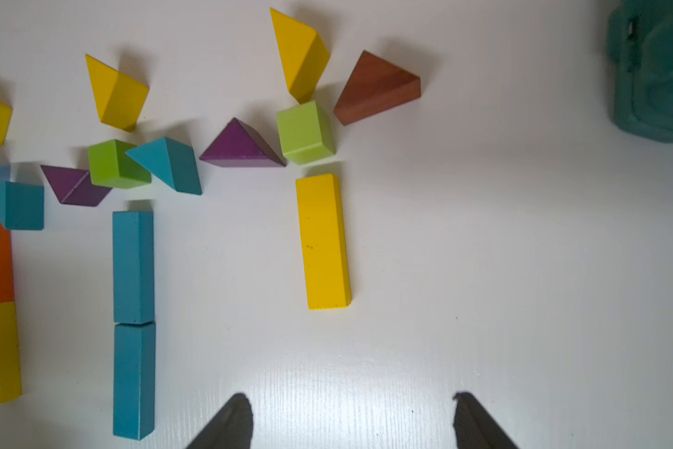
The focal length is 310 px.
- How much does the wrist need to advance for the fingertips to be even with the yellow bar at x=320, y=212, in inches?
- ~5.7 inches.
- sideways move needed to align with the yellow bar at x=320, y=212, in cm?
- Left: 2.1 centimeters.
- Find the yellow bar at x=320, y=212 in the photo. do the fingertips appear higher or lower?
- Lower.
